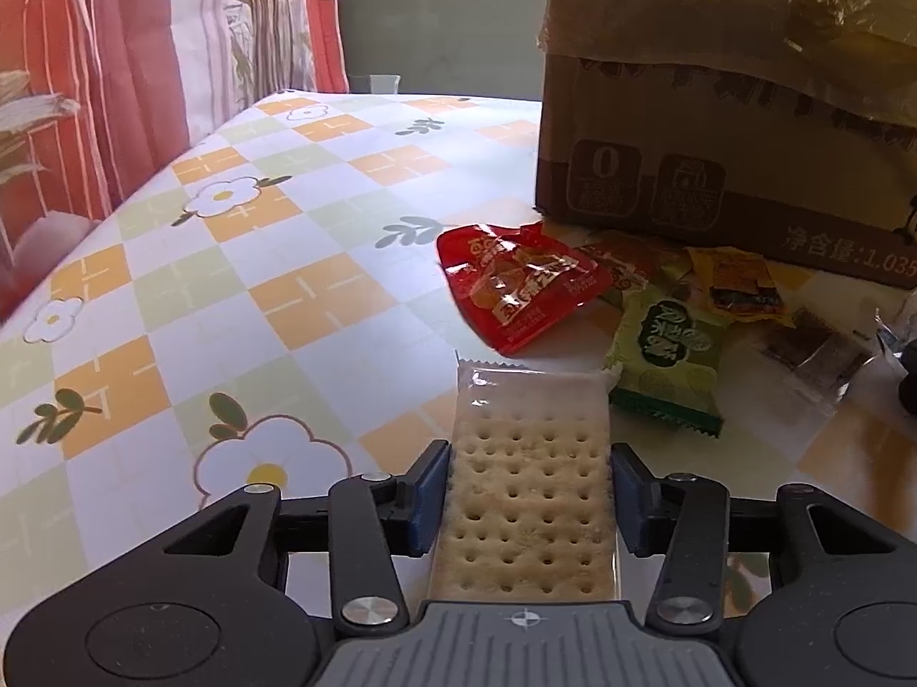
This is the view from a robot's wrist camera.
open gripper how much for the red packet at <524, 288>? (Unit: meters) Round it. 0.06
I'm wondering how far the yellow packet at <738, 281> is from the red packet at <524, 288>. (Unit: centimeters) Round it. 11
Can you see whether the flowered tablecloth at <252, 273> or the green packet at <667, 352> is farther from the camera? flowered tablecloth
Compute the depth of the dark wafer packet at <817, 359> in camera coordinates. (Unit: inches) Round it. 9
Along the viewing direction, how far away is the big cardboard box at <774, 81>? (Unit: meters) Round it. 0.21
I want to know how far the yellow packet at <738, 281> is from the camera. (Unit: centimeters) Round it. 25
